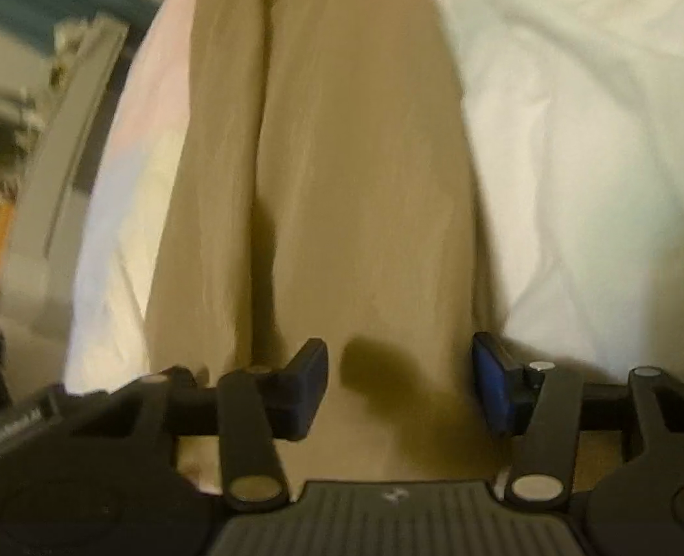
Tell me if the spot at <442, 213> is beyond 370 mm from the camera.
No.

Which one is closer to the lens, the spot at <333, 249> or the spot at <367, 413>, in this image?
spot at <367, 413>

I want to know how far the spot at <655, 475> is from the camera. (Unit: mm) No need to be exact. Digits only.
51

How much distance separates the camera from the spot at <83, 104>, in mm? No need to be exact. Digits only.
1518

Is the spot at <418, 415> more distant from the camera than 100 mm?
Yes.

